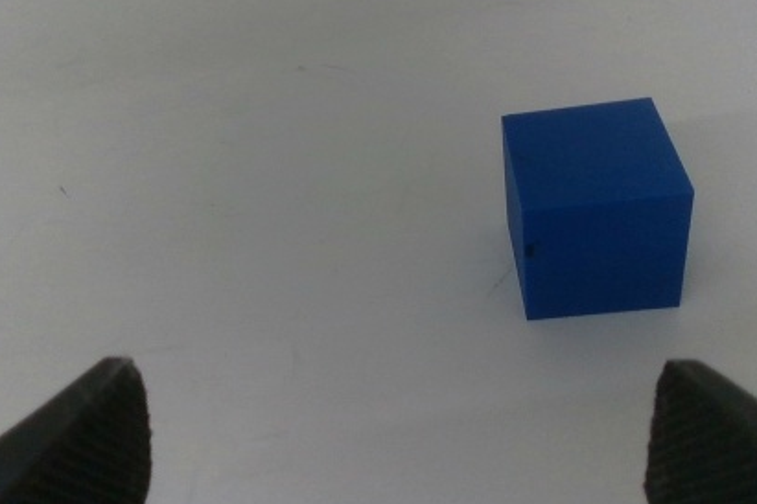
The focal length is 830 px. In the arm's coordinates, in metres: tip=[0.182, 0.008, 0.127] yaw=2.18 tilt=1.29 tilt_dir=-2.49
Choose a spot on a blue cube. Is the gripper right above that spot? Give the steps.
Blue cube: at (595, 206)
Where the gripper would land: below the image
Gap right in the image ≈ 0.055 m
Gap up in the image ≈ 0.119 m
Image right, in the arm's axes = (cos(yaw), sin(yaw)) = (cos(2.18), sin(2.18)) = (-0.572, 0.820)
Image up, in the arm's axes = (-sin(yaw), cos(yaw)) = (-0.820, -0.572)
Move = gap right * image right + gap up * image up = 0.055 * (-0.572, 0.820) + 0.119 * (-0.820, -0.572) = (-0.129, -0.023) m
Target = tip + move = (0.182, 0.008) + (-0.129, -0.023) = (0.053, -0.015) m
Distance to move = sqrt((-0.129)^2 + (-0.023)^2) = 0.131 m
Lined up (within 0.02 m)? 0.131 >= 0.02, so no
